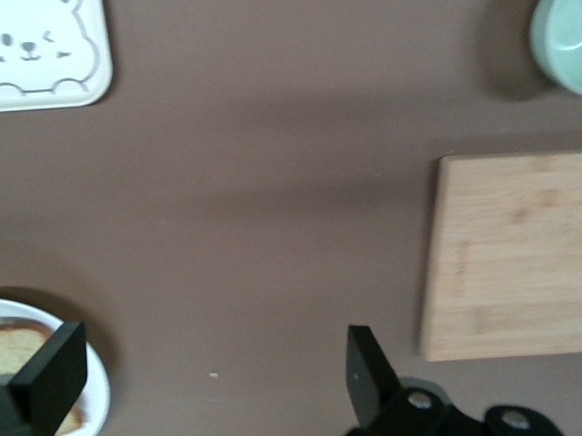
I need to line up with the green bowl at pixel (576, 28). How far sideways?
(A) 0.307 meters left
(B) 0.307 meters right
B
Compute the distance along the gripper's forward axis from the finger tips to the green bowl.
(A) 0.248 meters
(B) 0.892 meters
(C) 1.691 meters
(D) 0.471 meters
A
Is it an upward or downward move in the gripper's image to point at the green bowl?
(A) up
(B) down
A
